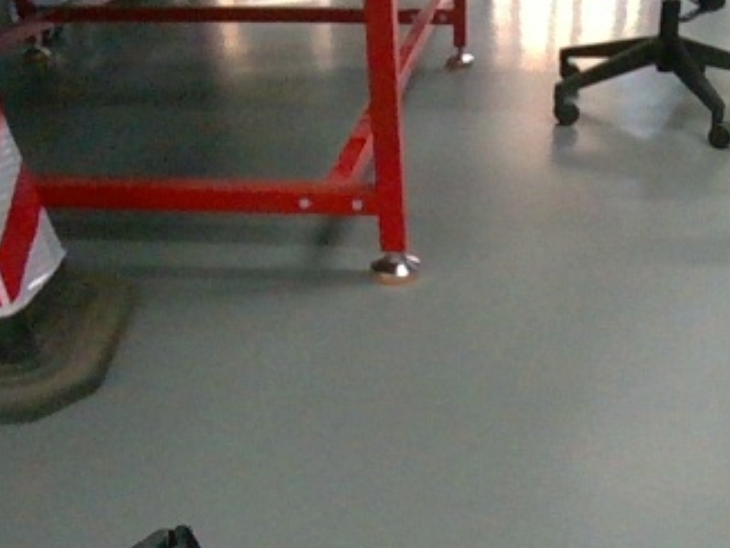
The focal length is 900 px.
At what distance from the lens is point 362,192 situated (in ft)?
4.536

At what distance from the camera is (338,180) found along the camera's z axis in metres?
1.441

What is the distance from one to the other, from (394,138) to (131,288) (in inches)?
17.96

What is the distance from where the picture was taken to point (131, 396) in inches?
46.49

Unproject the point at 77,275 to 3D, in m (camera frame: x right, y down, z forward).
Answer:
(-0.429, 0.006, 1.414)

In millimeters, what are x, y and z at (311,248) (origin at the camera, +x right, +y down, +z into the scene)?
(-89, -41, 1549)

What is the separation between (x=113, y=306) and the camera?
1.346 m

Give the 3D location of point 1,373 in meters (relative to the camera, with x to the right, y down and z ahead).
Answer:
(-0.459, 0.130, 1.193)

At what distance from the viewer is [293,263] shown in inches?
58.98

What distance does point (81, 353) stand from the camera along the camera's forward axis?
1233 millimetres

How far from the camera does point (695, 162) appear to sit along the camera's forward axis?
184.5cm

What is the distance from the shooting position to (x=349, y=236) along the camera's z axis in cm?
158.9

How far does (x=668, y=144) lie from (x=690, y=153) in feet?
0.249

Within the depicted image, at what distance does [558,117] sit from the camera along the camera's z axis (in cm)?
208.9
